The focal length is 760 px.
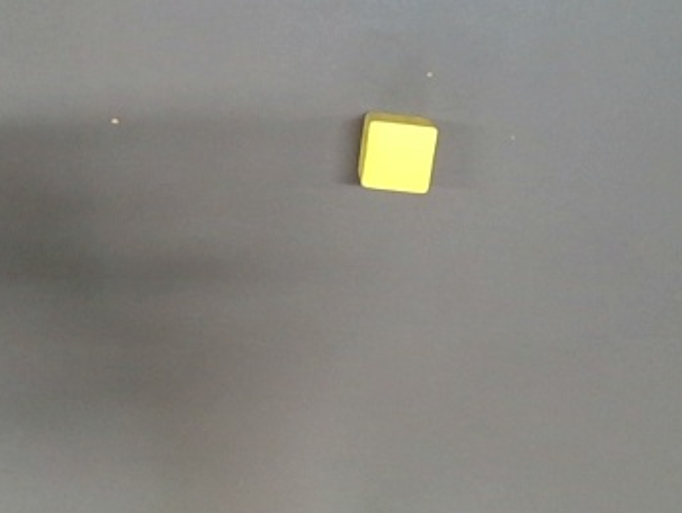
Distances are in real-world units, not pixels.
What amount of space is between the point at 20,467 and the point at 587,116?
59.0cm

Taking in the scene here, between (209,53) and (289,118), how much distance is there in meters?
0.079

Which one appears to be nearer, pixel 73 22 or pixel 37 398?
pixel 73 22

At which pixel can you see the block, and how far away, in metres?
(398, 157), 0.560 metres

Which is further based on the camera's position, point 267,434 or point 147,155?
point 267,434

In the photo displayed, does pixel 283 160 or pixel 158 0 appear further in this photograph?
pixel 283 160

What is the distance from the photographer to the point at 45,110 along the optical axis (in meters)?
0.586

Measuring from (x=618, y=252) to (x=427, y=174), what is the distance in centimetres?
19.0

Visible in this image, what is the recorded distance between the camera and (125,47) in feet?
1.884

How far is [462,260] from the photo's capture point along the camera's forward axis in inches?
25.16

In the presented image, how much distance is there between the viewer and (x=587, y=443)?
0.698 meters

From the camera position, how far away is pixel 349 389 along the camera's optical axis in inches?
26.50

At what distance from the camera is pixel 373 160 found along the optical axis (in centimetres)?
56.1

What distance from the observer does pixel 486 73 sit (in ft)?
1.942

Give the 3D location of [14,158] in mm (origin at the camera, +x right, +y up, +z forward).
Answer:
(-267, 80, 597)

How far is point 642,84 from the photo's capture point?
0.599 metres

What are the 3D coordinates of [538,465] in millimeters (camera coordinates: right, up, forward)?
(180, -192, 704)

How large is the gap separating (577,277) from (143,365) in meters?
0.381
